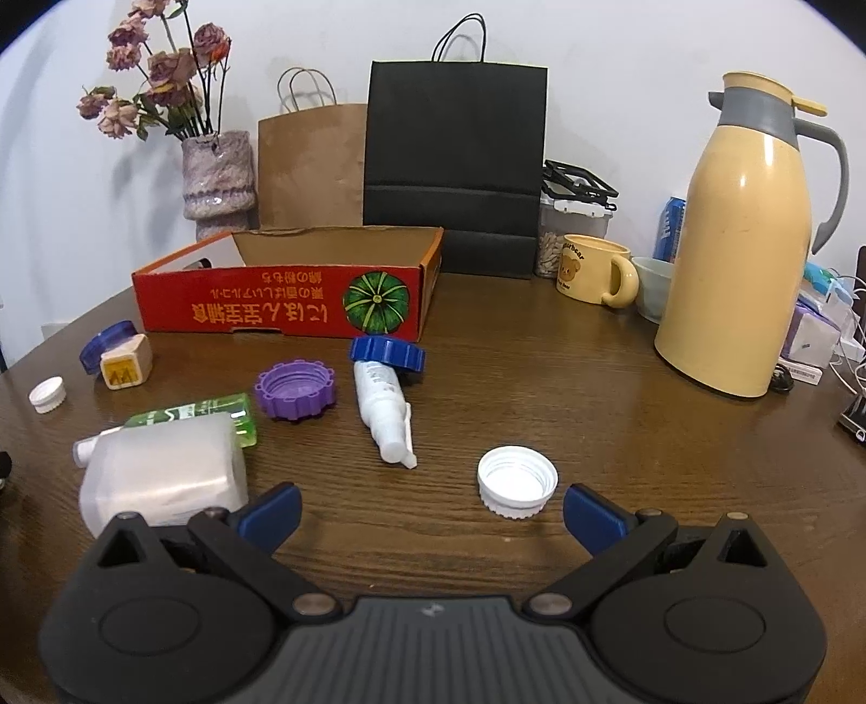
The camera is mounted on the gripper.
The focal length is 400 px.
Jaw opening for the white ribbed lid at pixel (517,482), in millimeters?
41 millimeters

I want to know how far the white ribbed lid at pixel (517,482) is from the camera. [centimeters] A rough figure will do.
20 centimeters

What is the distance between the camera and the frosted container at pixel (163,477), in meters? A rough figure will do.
0.15 meters

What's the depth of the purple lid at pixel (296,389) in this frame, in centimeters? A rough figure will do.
26 centimeters

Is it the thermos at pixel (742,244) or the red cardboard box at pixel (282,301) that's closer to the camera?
the thermos

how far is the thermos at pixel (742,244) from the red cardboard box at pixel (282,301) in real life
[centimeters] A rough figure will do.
41 centimeters

